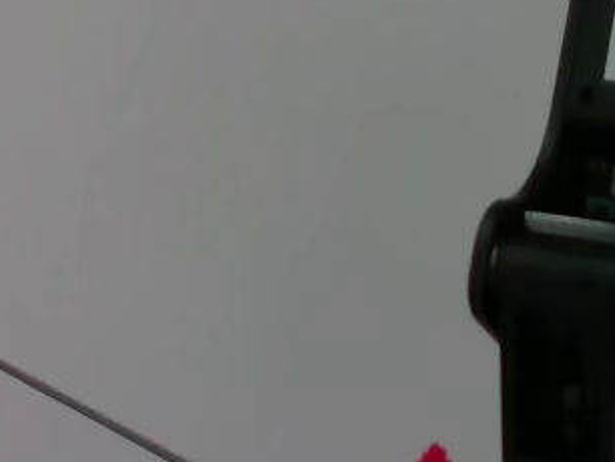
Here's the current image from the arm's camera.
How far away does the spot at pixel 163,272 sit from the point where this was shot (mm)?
473 mm
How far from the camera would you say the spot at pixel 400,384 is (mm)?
485 mm
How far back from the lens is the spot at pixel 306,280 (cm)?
49.0 cm
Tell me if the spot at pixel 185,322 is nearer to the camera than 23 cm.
no
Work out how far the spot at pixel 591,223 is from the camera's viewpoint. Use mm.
167 mm
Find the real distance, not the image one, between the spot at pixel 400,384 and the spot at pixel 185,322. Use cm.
8.9 cm
